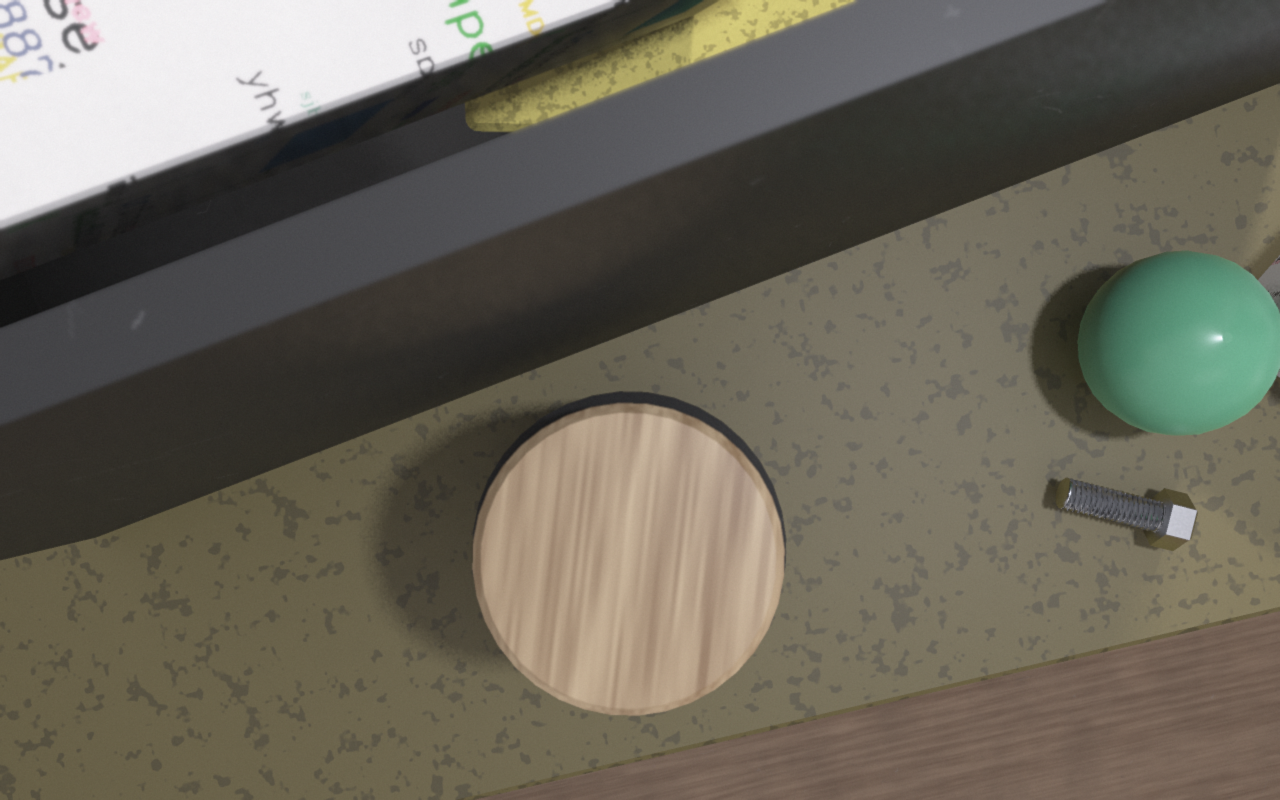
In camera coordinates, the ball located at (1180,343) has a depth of 28.6 cm.
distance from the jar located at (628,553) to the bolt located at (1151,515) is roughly 18.4 cm
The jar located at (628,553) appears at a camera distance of 22.5 cm.
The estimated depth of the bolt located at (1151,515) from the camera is 32.4 cm.
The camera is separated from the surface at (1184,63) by 19.6 cm.
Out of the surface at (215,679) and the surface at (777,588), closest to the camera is the surface at (777,588).
